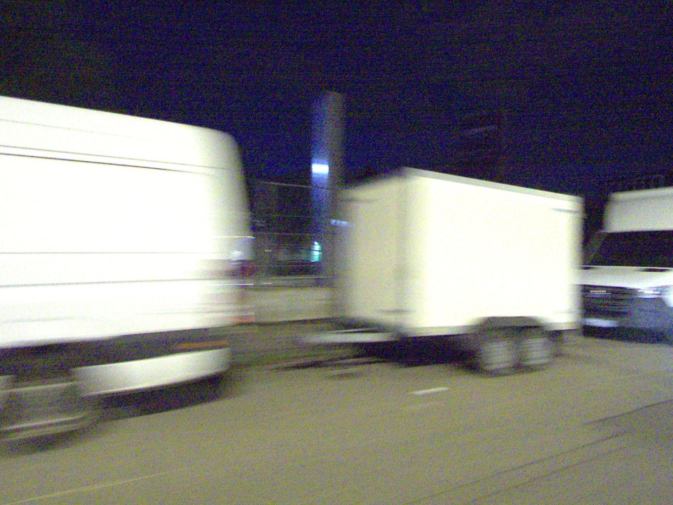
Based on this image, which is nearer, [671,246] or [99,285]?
[99,285]

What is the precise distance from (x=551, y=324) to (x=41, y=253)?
6.39m

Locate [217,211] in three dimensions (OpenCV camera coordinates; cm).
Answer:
(-108, -36, 406)

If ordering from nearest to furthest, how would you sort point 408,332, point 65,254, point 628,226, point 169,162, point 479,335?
point 65,254, point 169,162, point 408,332, point 479,335, point 628,226

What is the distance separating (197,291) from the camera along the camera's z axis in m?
3.89

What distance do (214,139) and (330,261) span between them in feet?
25.7

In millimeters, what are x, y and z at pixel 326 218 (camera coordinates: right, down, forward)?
(-273, -836, 11537)

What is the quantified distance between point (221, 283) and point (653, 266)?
8.14 metres

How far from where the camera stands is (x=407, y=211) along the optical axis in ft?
18.1

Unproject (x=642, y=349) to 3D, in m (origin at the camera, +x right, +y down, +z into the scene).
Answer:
(5.14, 1.57, 7.84)

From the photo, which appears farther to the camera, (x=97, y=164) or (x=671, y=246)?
(x=671, y=246)

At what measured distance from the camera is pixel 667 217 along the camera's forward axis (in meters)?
9.11

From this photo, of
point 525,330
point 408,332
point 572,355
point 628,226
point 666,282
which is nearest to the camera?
point 408,332

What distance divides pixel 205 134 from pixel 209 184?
459 mm

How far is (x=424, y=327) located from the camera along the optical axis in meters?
5.49

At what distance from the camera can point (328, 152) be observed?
11530 millimetres

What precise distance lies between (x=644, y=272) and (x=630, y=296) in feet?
1.91

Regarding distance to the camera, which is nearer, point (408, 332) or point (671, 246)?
point (408, 332)

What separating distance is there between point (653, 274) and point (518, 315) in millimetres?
3779

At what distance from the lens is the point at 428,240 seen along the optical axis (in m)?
5.51

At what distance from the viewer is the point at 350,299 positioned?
6429mm

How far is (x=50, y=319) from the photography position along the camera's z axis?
3.26m

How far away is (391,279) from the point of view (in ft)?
18.5
